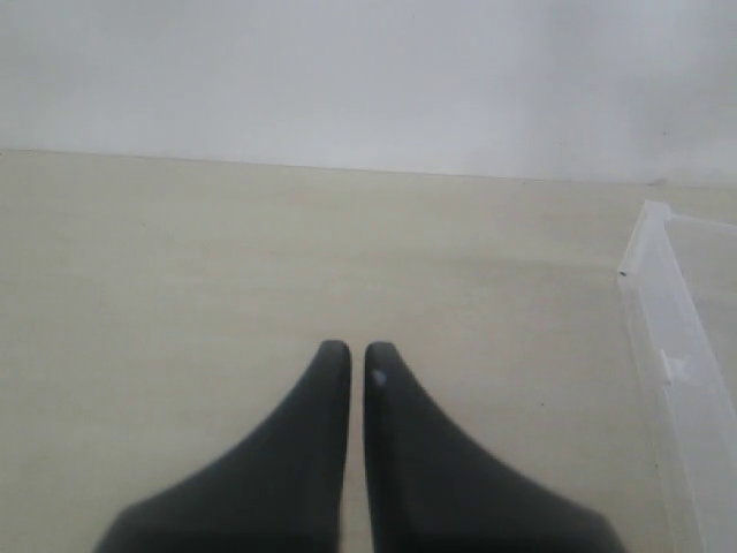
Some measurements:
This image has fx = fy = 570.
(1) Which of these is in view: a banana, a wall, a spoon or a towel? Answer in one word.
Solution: Wall
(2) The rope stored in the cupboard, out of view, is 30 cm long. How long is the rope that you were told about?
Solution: 30 cm
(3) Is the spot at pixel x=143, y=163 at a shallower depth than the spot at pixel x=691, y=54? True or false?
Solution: false
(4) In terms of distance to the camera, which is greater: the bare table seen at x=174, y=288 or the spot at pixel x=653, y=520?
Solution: the bare table seen at x=174, y=288
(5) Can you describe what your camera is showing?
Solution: Two dark gripper fingers point out over a mostly empty light tan surface, with a pale wall behind it and a clear, whitish plastic-looking object at the right edge.
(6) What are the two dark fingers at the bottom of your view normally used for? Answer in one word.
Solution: Gripping
